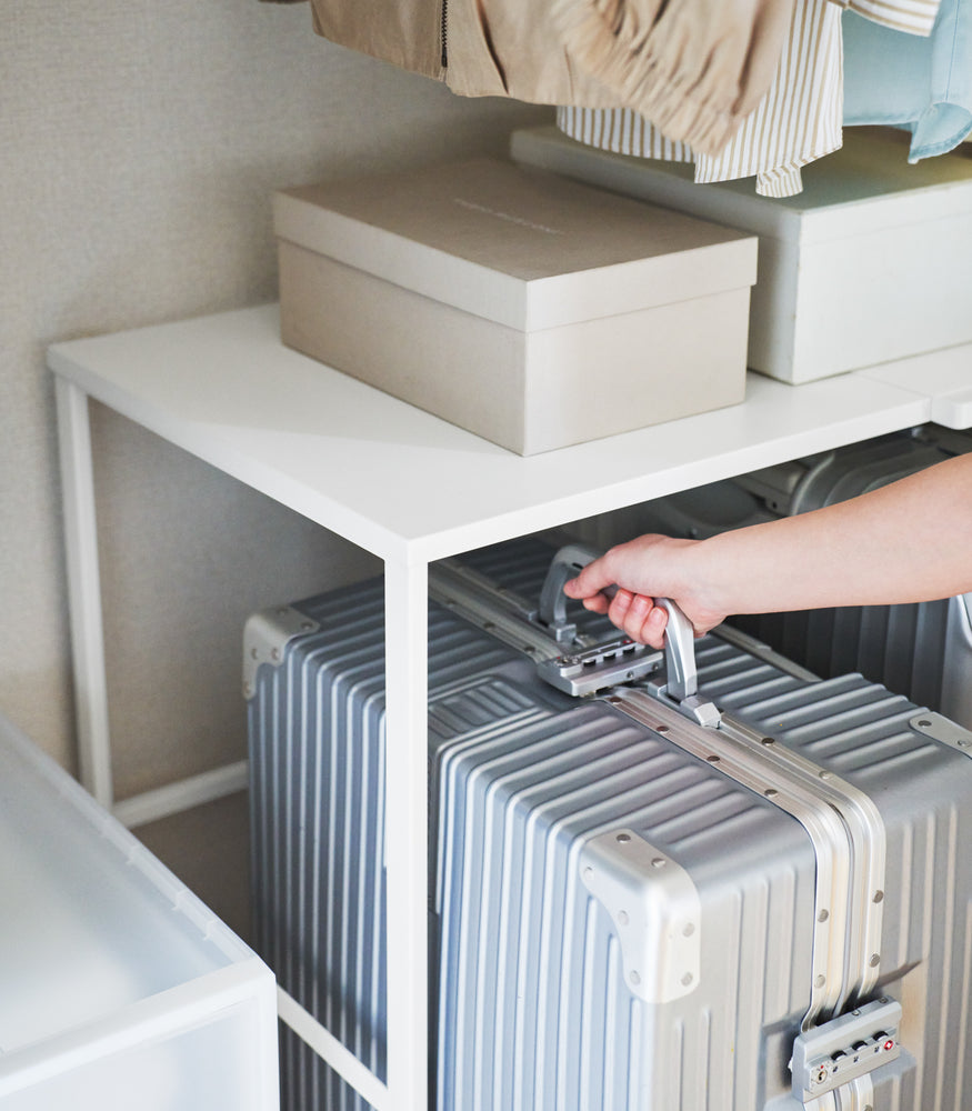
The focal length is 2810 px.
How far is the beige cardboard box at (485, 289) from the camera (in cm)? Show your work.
Opposite edges: (275, 240), (746, 377)
Physical span ≈ 34.4 cm
Span in the image = sqrt((746 - 275)^2 + (377 - 240)^2) = 491 px
Distance = focal length * physical span / span in the image = 2810 * 34.4 / 491 = 196.9 cm
